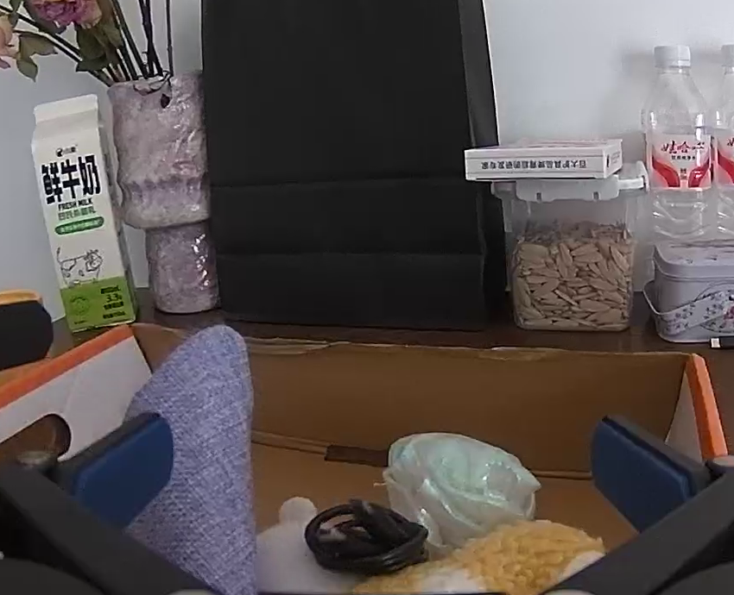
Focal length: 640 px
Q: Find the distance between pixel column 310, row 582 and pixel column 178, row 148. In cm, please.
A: 48.5
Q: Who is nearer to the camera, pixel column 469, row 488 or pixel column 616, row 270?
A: pixel column 469, row 488
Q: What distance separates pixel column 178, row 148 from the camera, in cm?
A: 58.0
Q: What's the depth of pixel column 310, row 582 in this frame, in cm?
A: 18.3
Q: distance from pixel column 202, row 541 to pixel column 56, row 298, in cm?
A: 80.8
